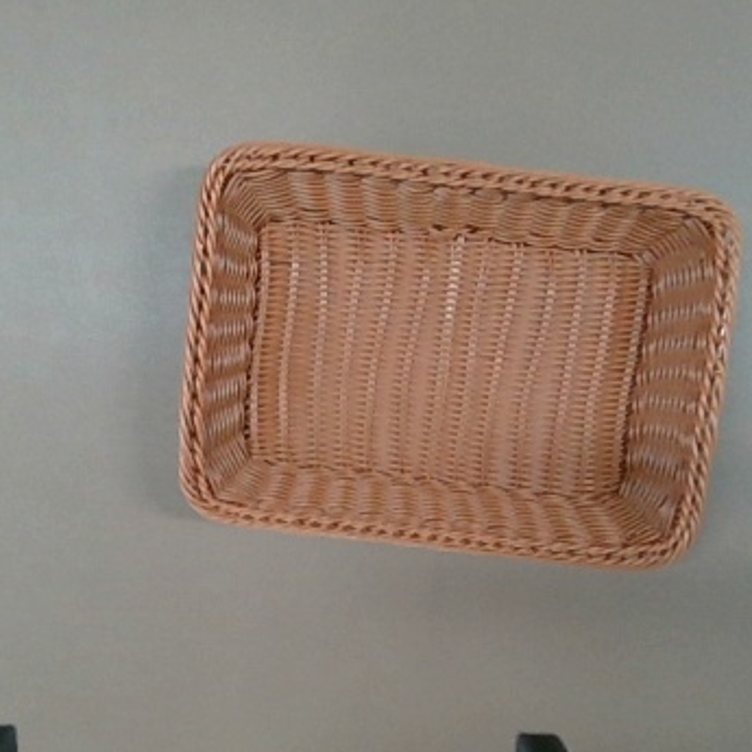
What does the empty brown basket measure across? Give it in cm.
24.4 centimeters.
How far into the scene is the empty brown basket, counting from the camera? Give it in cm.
60.3 centimeters.
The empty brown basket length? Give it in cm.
34.7 centimeters.
